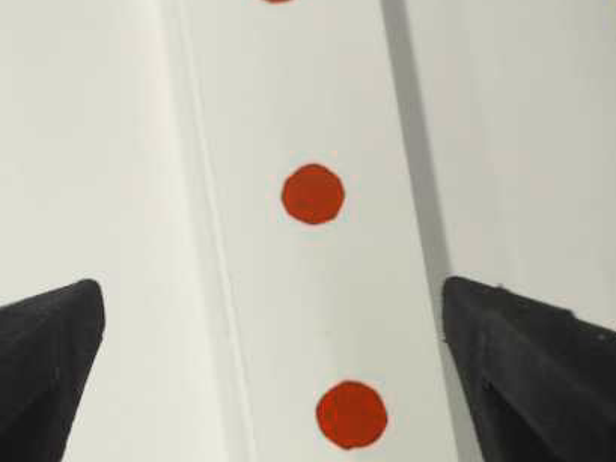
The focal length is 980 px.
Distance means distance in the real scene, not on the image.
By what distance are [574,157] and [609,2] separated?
5.1cm

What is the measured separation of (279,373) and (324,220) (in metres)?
0.044

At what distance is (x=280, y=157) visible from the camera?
27.3 cm

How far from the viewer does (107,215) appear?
0.270 m

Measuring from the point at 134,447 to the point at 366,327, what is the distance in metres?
0.072

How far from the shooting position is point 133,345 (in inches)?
10.56

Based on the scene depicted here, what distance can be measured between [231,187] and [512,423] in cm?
15.2

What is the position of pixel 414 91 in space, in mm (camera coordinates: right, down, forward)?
(32, -42, 293)

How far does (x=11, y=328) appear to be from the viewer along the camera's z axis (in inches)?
4.72

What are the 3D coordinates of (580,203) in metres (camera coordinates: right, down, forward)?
(0.083, -0.008, 0.301)

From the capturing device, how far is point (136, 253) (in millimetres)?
271

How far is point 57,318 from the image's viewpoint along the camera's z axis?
132mm

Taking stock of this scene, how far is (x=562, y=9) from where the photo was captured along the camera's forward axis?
306 millimetres

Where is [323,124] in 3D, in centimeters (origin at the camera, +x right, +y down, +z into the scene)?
(0.4, -3.0, 27.5)

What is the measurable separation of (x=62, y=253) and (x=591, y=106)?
165 mm

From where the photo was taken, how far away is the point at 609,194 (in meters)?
0.303

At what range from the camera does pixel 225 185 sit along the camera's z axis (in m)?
0.273

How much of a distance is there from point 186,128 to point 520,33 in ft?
0.351
